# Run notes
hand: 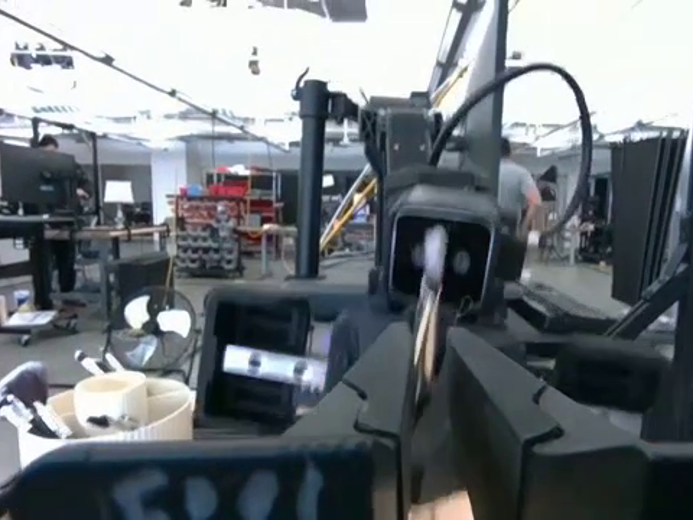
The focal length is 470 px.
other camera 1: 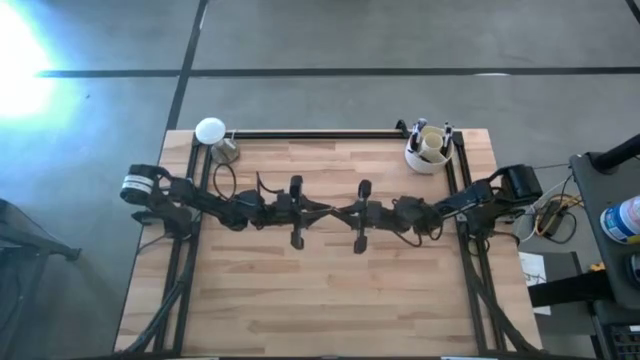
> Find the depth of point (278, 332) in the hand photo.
I'd say 0.20 m.
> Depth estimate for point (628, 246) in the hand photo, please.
3.57 m, roughly.
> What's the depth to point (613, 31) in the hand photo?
3.75 m or so.
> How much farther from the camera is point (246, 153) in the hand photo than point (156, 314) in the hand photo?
Around 2.09 m, I think.
